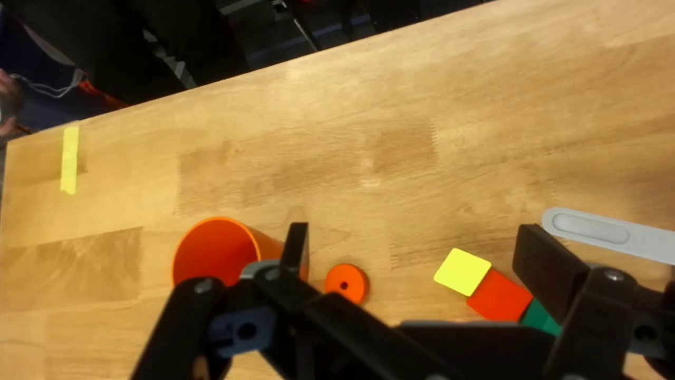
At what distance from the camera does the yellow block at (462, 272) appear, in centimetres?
Around 27.8 centimetres.
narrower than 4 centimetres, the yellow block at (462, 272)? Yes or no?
Yes.
